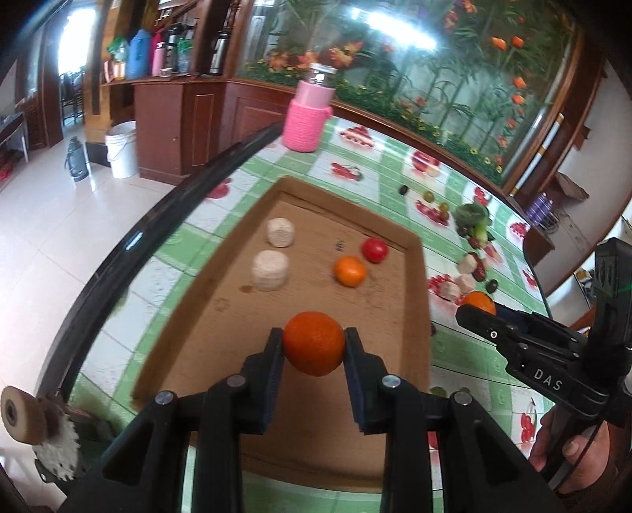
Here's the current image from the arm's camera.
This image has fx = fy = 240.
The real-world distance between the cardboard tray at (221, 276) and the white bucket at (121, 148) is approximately 171 cm.
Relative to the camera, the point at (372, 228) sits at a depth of 31 cm.
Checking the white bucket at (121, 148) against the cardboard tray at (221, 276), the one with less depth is the cardboard tray.
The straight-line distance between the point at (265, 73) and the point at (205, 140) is 54 cm.
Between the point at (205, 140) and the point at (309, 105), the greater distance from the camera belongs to the point at (205, 140).
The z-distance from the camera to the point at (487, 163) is 106 cm.
